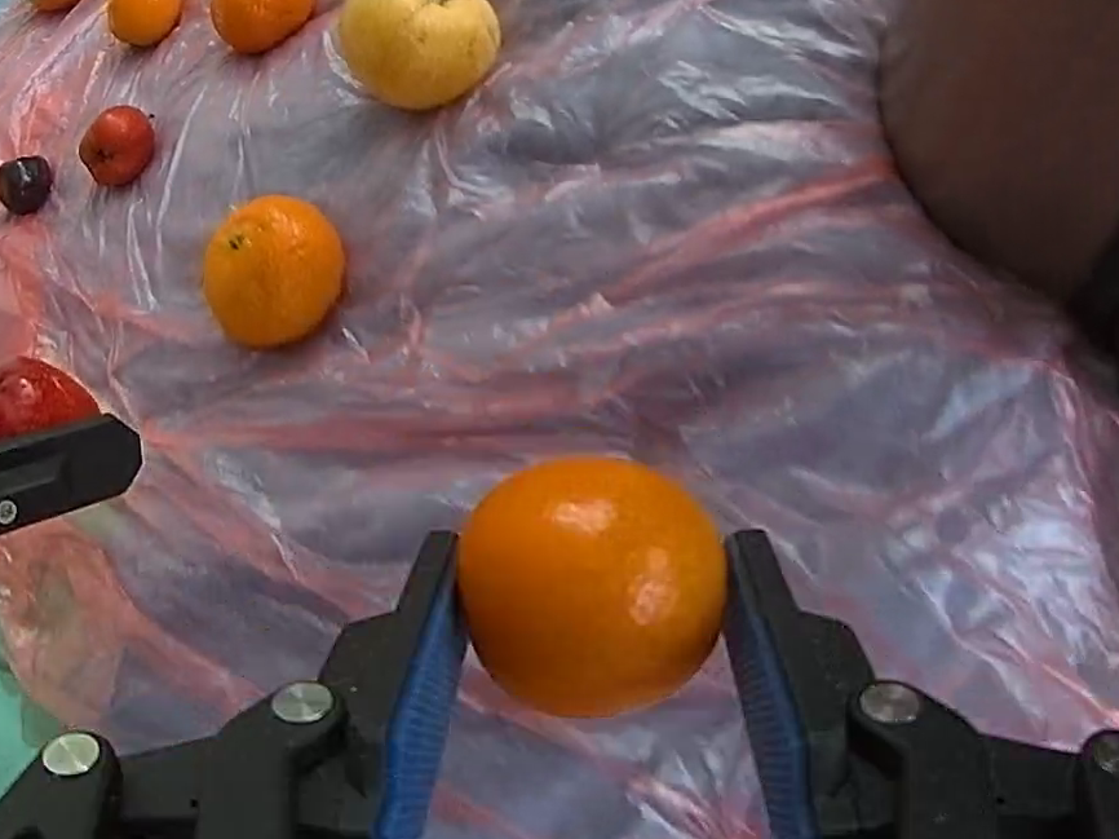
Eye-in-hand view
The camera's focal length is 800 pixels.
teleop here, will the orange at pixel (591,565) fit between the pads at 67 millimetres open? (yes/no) yes
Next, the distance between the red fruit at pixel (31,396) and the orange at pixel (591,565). approximately 134 millimetres
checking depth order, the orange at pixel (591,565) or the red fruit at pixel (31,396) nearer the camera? the orange
